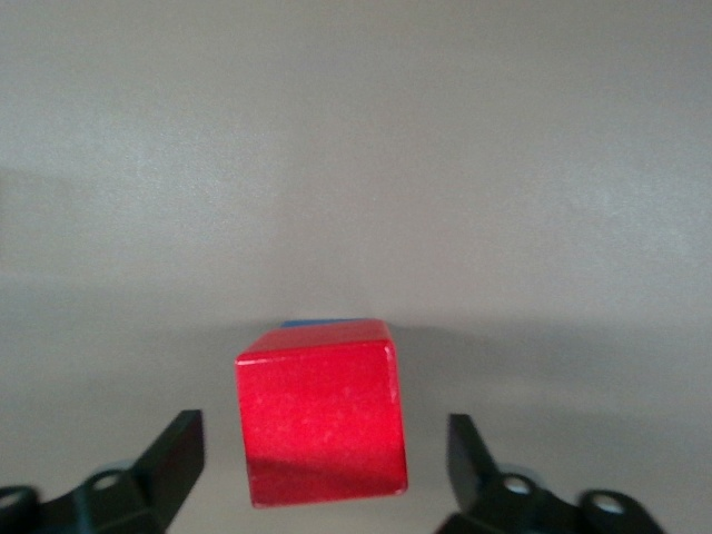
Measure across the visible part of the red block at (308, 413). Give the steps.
True size ≈ 5.1 cm
Edge pixels: (240, 420), (401, 404)
Apparent size = √((401 - 240)² + (420 - 404)²) = 162 px
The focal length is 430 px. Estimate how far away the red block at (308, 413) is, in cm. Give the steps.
Depth = focal length · true size / apparent size = 430 · 5.1 / 162 = 13.5 cm
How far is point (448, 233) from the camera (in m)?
0.226
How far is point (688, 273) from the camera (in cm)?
22.7
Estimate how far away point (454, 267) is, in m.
0.227
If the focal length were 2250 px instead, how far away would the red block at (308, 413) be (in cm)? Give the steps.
Depth = focal length · true size / apparent size = 2250 · 5.1 / 162 = 70.8 cm
